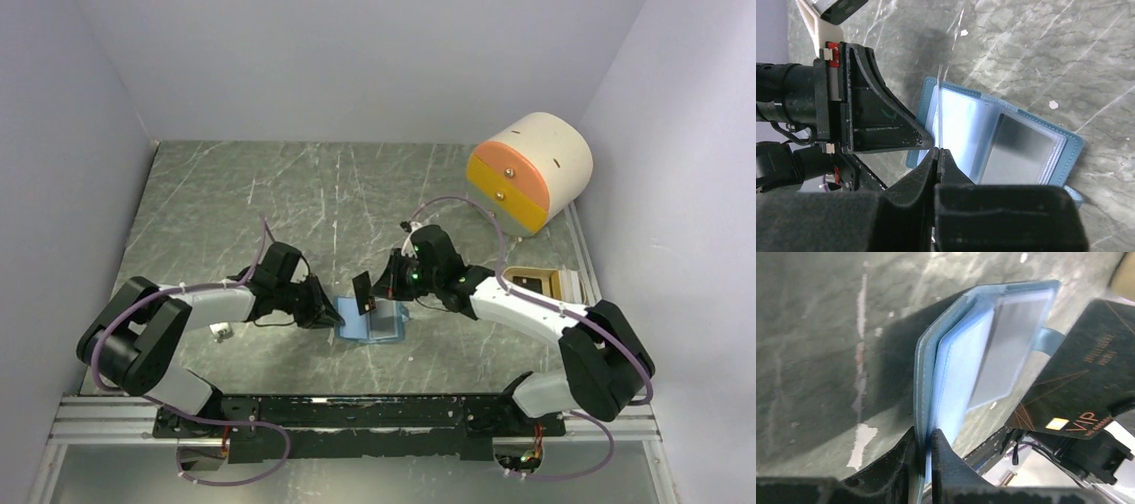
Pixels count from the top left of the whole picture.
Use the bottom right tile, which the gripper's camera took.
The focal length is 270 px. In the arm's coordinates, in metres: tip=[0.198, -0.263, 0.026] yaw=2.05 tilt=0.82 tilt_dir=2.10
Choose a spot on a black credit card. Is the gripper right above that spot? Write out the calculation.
Black credit card: at (1099, 373)
Where the gripper would land: (897, 408)
Error right in the picture ~ 0.056 m
Error up in the picture ~ 0.042 m
Picture right, in the arm's axes = (cos(yaw), sin(yaw)) = (cos(2.05), sin(2.05)) = (-0.461, 0.887)
Picture up, in the arm's axes = (-sin(yaw), cos(yaw)) = (-0.887, -0.461)
Move = error right * picture right + error up * picture up = 0.056 * (-0.461, 0.887) + 0.042 * (-0.887, -0.461) = (-0.063, 0.030) m
Target = tip + move = (0.198, -0.263) + (-0.063, 0.030) = (0.135, -0.233) m
Distance to move = sqrt((-0.063)**2 + 0.030**2) = 0.070 m
Lined up (within 0.02 m)? 0.070 >= 0.02, so no
